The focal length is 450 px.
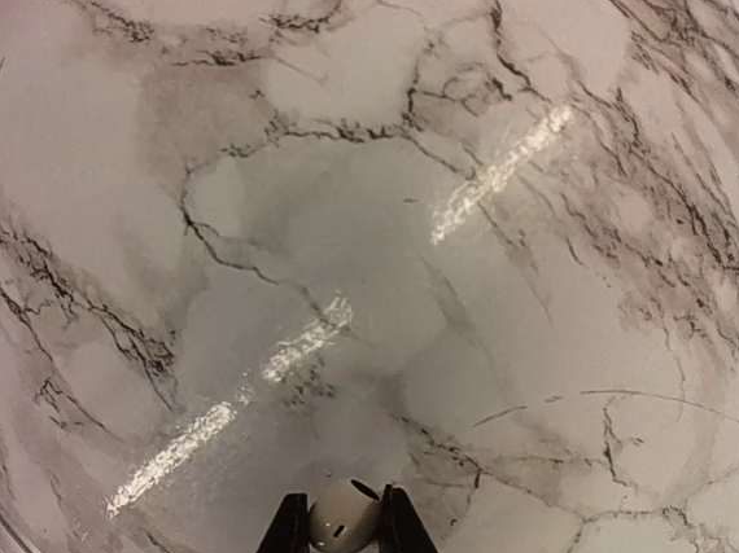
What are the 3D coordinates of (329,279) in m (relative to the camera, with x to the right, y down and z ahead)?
(-0.010, 0.001, 0.108)

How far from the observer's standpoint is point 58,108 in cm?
10.8

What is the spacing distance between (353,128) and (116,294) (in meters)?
0.08

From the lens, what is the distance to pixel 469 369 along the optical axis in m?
0.11

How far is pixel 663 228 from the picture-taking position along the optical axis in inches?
4.01

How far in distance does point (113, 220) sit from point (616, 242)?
0.441 feet

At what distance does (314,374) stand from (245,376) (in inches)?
0.72

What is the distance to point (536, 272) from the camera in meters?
0.10

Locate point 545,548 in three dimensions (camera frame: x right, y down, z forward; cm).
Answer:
(5.4, 8.1, 11.0)

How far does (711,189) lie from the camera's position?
100 millimetres

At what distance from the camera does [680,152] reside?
0.10 metres

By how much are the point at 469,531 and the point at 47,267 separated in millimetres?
148

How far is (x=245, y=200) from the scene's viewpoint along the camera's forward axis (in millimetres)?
107

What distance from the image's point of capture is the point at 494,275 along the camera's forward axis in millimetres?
105

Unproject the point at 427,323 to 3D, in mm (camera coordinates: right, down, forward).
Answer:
(14, 11, 107)

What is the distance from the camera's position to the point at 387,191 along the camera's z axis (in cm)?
10.5

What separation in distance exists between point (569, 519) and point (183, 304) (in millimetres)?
126

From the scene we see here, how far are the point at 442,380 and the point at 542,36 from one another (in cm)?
9.2
